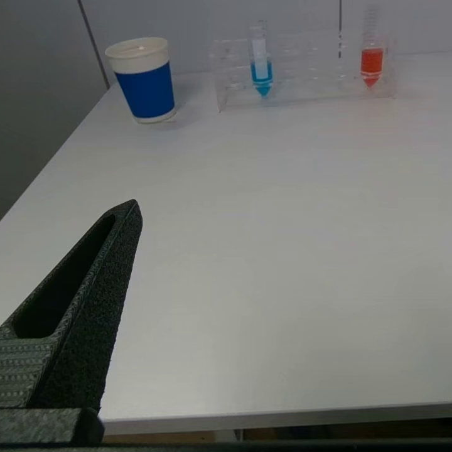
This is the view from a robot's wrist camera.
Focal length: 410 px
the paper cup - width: 6.4 centimetres.
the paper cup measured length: 11.3 centimetres.
